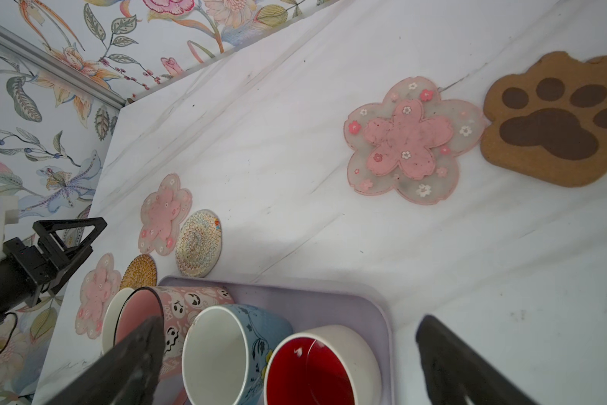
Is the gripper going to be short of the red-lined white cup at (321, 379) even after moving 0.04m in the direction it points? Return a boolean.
true
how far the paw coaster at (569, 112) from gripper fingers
Roughly 12.4in.
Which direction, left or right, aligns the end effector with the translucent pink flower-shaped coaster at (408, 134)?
Right, I think.
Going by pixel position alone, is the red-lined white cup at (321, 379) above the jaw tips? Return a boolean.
False.
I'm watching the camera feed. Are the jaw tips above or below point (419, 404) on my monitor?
In the frame, the jaw tips are above point (419, 404).
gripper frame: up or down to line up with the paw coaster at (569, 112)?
Move up.
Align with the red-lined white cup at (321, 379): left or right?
Looks like right.
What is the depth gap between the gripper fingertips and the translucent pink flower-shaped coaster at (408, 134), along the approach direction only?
9.3in in the pointing direction.
